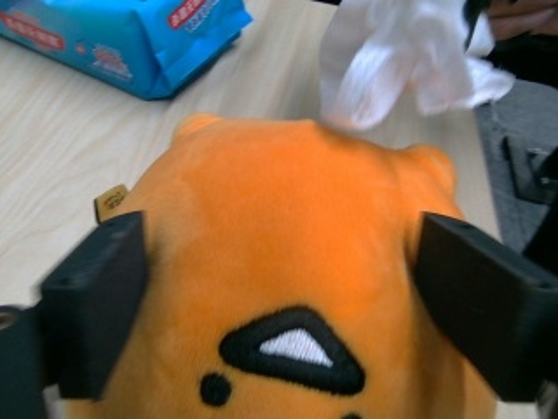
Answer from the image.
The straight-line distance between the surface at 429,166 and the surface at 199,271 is 0.087 m.
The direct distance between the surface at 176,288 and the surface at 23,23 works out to 0.267 m.
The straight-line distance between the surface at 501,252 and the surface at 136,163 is 0.200 m.
